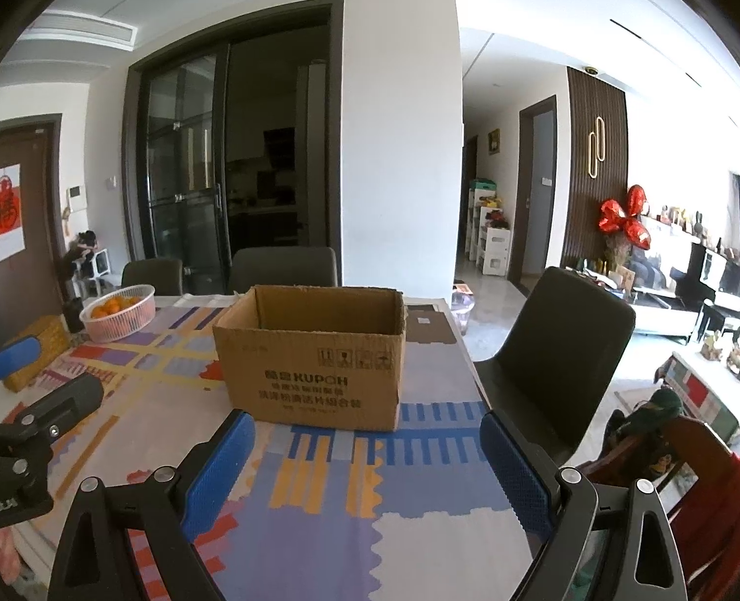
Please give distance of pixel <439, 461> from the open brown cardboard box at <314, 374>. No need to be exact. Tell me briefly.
About 187 mm.

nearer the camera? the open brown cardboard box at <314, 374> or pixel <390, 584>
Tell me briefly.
Closer: pixel <390, 584>

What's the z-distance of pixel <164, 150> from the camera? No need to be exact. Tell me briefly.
Around 1489 mm.

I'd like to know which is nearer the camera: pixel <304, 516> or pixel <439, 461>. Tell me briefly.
Looks like pixel <304, 516>.

